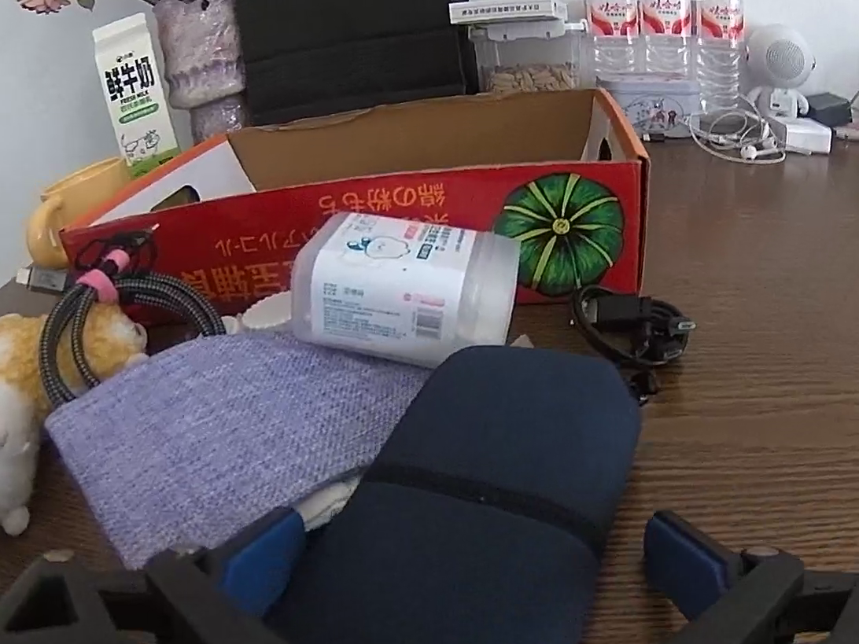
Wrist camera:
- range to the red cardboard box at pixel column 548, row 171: 23.4 centimeters
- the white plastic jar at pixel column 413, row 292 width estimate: 8.1 centimeters
